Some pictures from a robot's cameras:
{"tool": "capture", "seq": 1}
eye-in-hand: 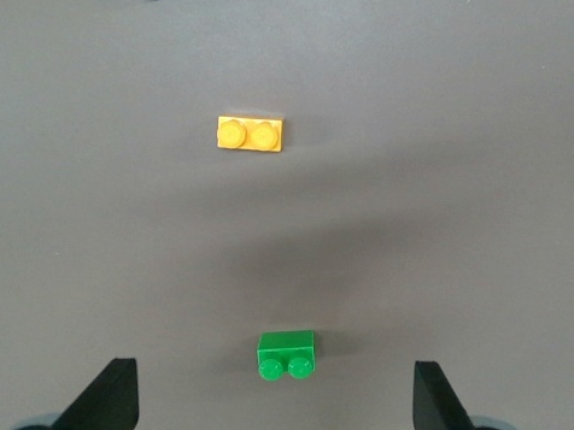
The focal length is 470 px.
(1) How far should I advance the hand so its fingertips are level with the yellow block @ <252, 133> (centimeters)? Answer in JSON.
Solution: {"value_cm": 30.5}
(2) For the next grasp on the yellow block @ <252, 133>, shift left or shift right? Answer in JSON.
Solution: {"value": "left"}
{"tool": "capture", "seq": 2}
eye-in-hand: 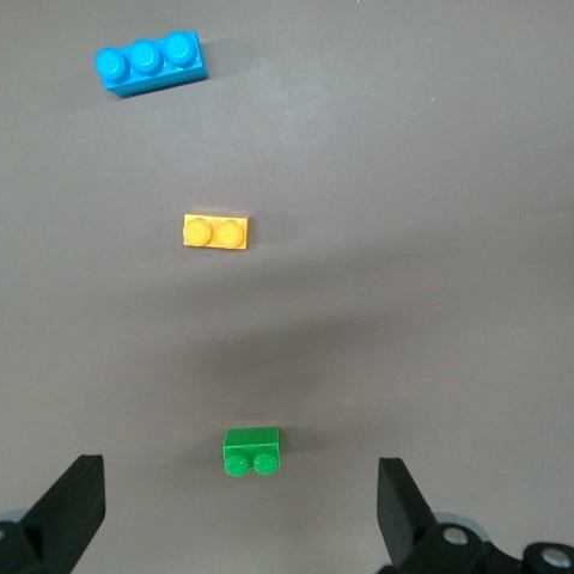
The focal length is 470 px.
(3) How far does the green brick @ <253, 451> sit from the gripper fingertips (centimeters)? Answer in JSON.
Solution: {"value_cm": 36.9}
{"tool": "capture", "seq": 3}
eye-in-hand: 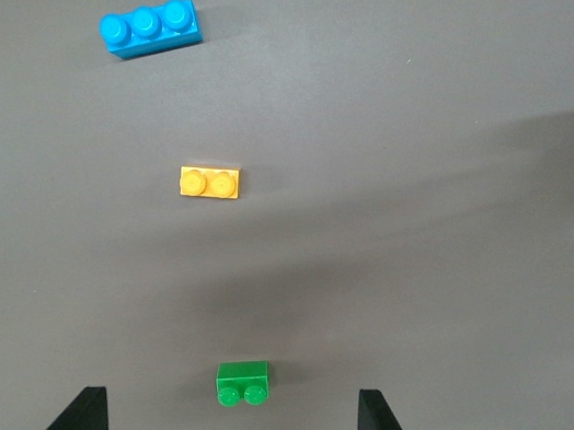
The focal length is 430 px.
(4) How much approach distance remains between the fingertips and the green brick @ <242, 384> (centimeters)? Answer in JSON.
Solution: {"value_cm": 33.9}
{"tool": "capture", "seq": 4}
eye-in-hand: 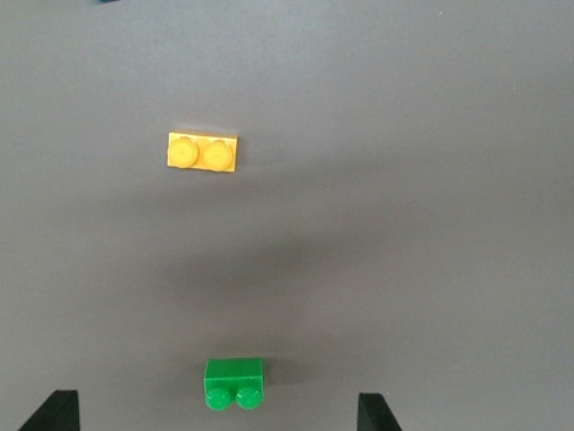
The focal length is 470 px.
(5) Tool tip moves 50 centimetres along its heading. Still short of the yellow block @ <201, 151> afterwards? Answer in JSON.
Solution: {"value": false}
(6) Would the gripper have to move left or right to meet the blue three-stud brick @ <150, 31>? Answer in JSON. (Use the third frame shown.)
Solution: {"value": "left"}
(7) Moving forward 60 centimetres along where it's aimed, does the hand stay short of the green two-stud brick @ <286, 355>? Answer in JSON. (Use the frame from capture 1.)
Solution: {"value": false}
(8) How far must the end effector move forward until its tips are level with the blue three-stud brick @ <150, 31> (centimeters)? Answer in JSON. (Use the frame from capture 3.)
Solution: {"value_cm": 26.8}
